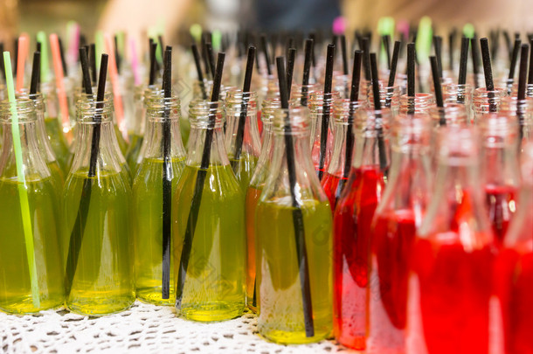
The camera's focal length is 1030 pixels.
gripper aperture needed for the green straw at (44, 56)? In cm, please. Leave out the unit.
0.7
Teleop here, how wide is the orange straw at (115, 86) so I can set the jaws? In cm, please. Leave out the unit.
0.6
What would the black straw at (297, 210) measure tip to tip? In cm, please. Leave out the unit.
19.5
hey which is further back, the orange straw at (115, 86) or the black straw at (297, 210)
orange straw
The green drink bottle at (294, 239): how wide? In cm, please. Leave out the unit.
5.3
